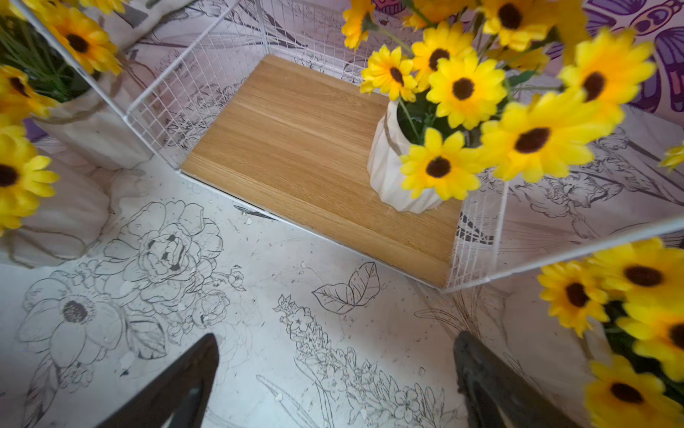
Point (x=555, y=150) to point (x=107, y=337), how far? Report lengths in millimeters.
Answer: about 330 mm
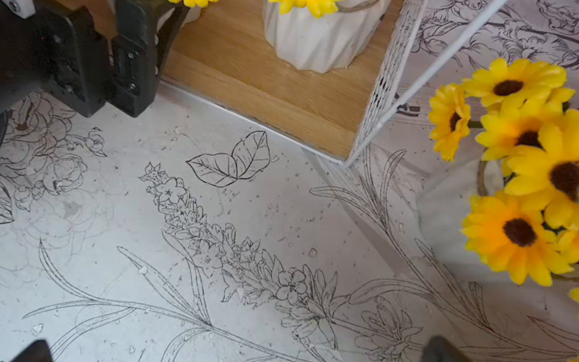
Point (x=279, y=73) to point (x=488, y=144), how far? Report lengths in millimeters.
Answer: about 170 mm
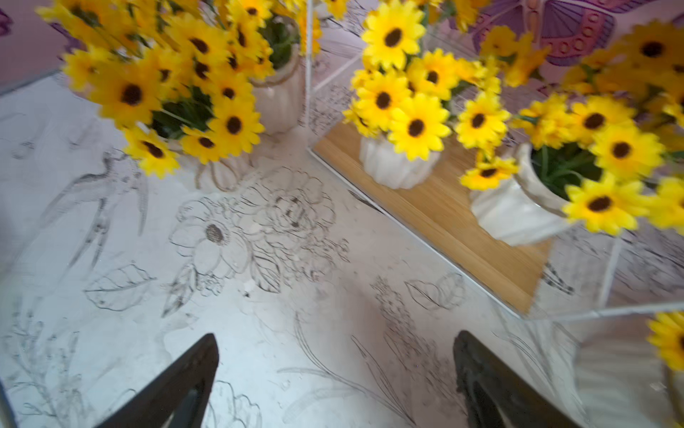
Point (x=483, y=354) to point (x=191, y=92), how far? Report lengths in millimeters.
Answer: about 246 mm
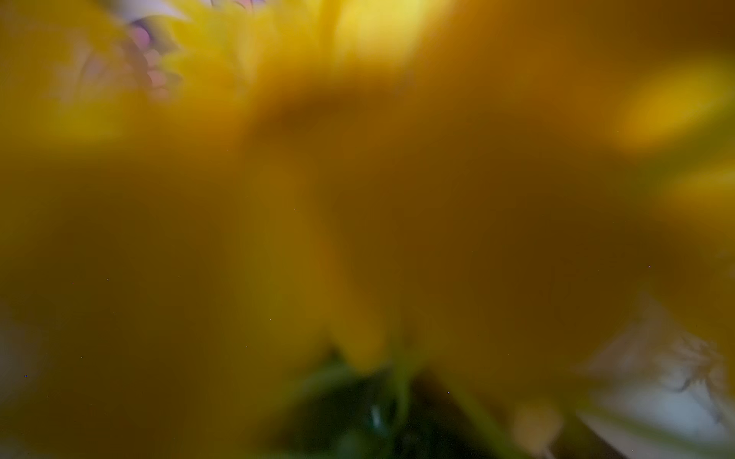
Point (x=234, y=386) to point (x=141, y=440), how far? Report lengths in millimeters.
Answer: about 45 mm
